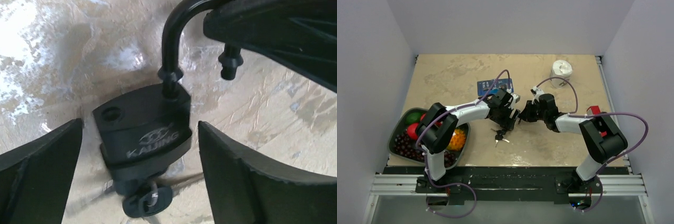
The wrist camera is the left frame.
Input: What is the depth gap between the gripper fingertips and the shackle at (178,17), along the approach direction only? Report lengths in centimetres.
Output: 0.8 centimetres
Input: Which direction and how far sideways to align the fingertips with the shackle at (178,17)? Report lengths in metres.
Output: Right 0.020 metres
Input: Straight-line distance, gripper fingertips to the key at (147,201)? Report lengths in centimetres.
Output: 6.8 centimetres
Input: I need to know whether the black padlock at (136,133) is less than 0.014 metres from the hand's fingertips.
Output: No
